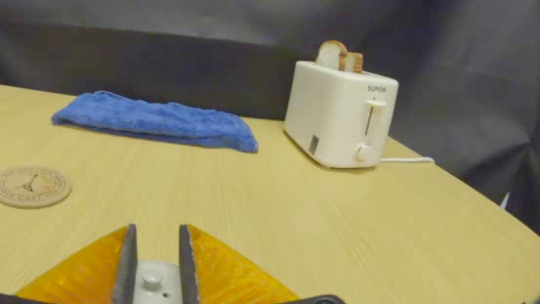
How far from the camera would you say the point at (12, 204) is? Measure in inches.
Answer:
That's 8.8 in.
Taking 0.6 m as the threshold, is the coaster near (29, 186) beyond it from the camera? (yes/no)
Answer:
No
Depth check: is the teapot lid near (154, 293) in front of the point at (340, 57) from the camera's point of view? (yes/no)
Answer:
Yes
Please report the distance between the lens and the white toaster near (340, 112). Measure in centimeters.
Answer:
About 47.1 cm from the camera.
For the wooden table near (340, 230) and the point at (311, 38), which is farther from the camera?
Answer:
The point at (311, 38) is more distant.
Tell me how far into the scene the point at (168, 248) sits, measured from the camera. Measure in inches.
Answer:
About 10.0 in.
